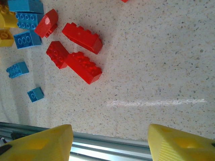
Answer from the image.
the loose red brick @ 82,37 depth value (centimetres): 20.6
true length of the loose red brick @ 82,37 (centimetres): 6.9
